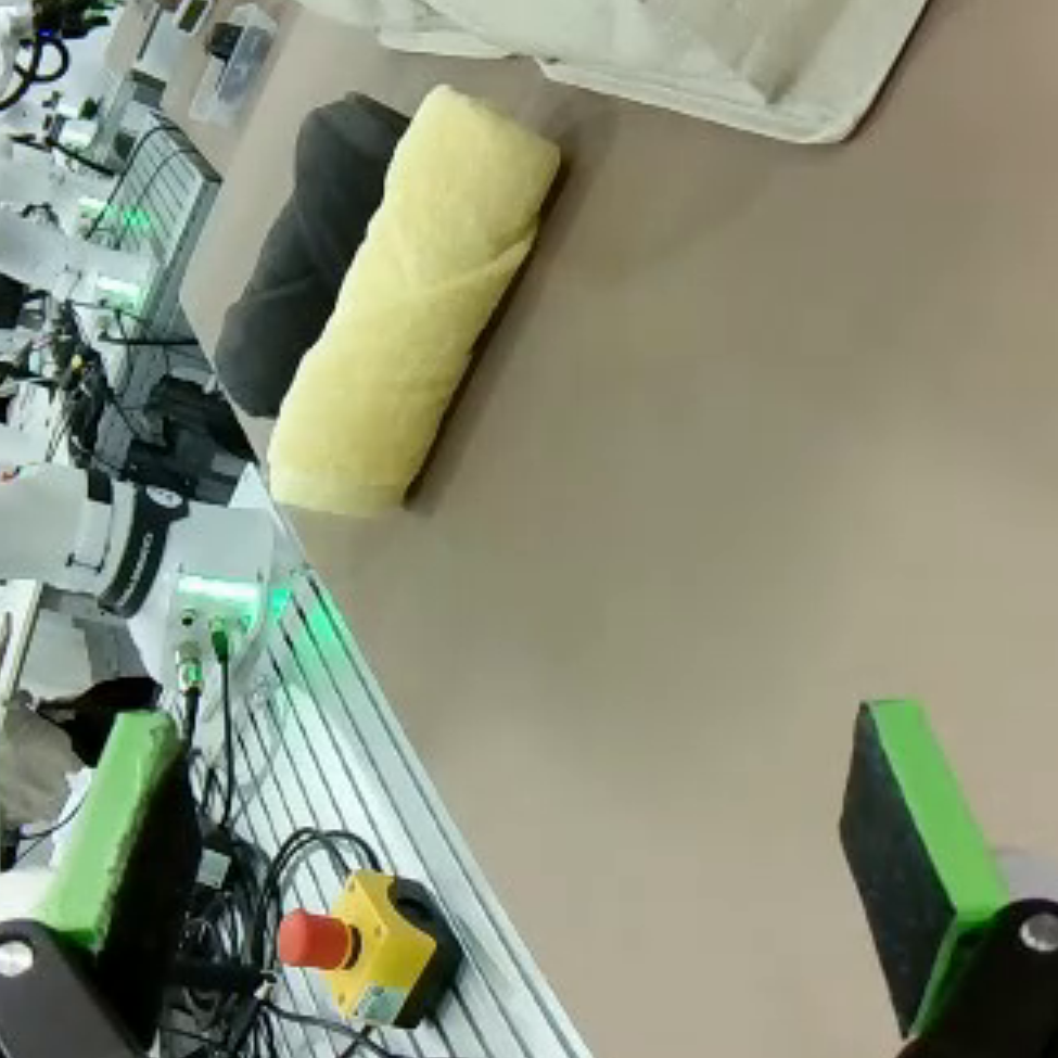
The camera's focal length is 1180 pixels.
Measured side to side, is the yellow towel seen at x=450, y=236 larger than 2 in? Write 1 for yes and 0 for no. Answer: 1
Where along the depth axis is the yellow towel seen at x=450, y=236, counting from the camera (inches)? Answer: 21.8 in
Longest visible extent of the yellow towel seen at x=450, y=236 (inches)? Answer: 8.3 in
